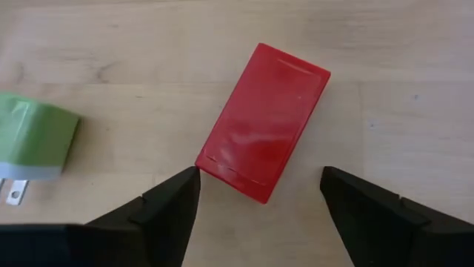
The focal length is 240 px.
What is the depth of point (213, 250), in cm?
10.1
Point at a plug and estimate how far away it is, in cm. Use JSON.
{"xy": [33, 142], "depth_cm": 10.0}
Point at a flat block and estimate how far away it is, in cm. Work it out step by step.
Location: (264, 121)
Opposite edges: (229, 185), (295, 57)
Apparent size = √((295 − 229)² + (185 − 57)²) = 144 px
Actual size ≈ 5.4 cm
Distance = focal length × actual size ÷ apparent size = 240 × 5.4 ÷ 144 = 9.0 cm
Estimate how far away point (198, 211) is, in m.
0.104
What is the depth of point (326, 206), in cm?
10.0
